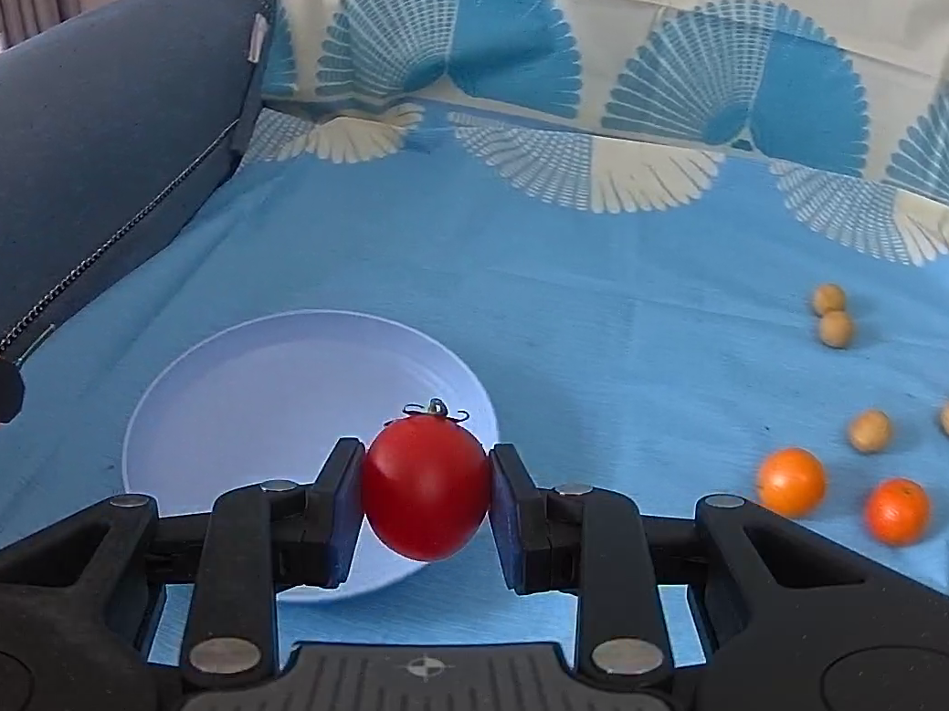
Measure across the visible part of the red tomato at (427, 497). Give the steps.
Physical size ≈ 3.0 cm
Endpoints: (427, 412), (427, 561)
Size in pixels = 561 - 412 = 149 px
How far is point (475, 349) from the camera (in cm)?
42.9
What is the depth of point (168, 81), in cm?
52.8
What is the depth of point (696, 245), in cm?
51.4
